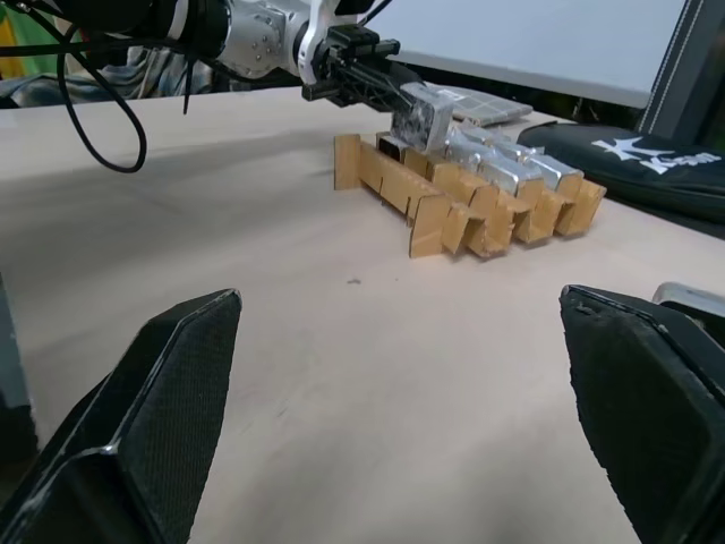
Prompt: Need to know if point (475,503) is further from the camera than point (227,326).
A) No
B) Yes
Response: B)

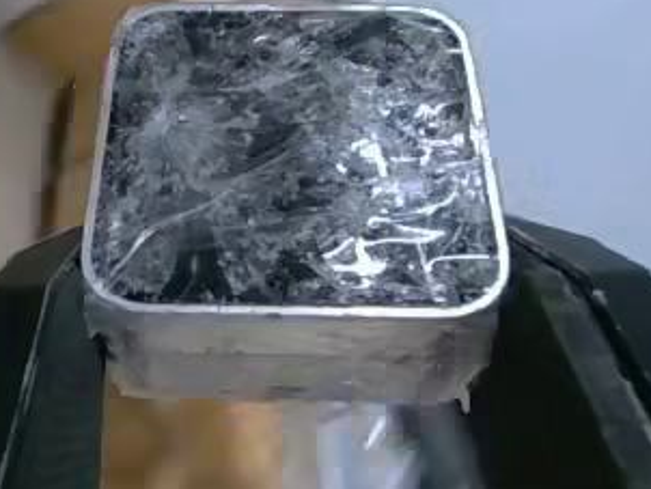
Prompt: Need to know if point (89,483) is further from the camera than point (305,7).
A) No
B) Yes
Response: A)

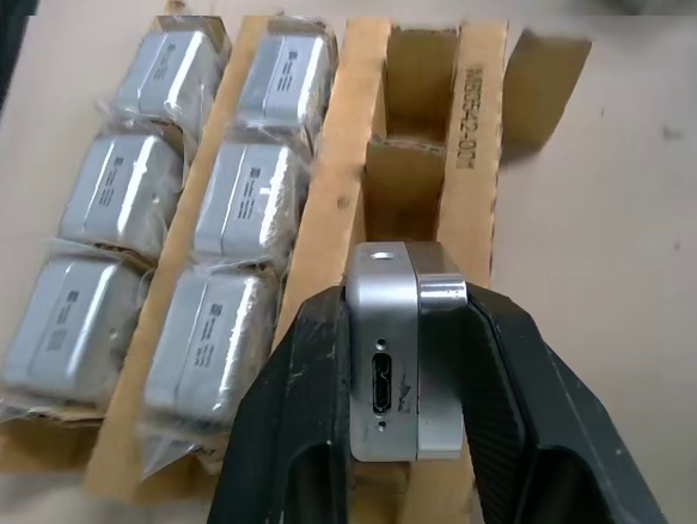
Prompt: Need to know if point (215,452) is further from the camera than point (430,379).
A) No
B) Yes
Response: B)

